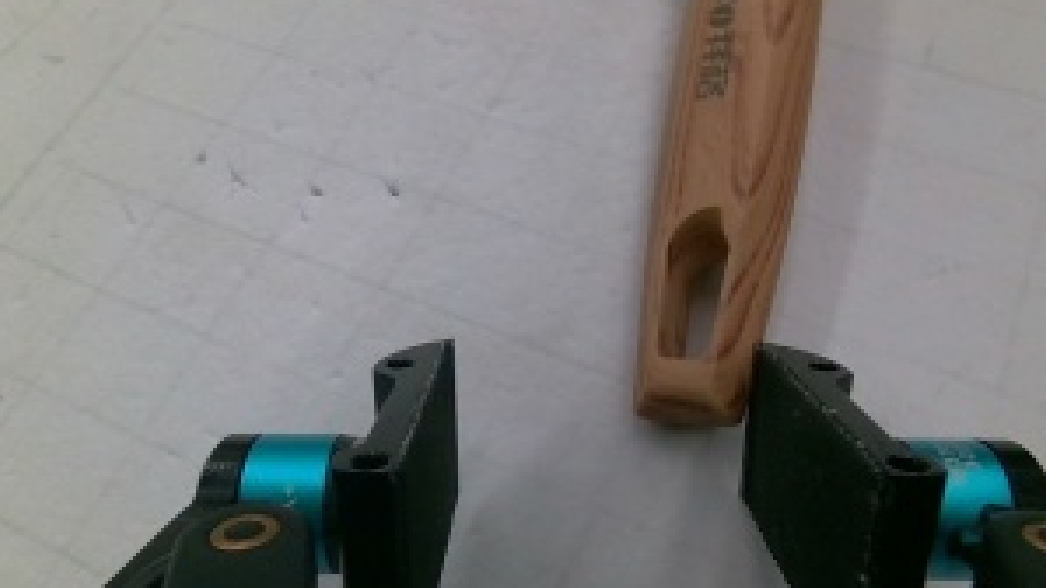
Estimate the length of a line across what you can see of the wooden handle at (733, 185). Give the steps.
Physical size ≈ 2.0 cm
Endpoints: (662, 175), (790, 194)
Size in the image = √((790 - 662)² + (194 - 175)²) = 129 px
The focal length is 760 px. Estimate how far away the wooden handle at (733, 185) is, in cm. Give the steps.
Distance from the camera = focal length · physical size / size in the image = 760 · 2.0 / 129 = 11.8 cm
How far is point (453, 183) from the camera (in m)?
0.138
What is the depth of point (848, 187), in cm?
13.1
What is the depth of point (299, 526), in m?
0.067
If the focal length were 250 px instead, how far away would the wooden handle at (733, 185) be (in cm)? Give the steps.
Distance from the camera = focal length · physical size / size in the image = 250 · 2.0 / 129 = 3.9 cm
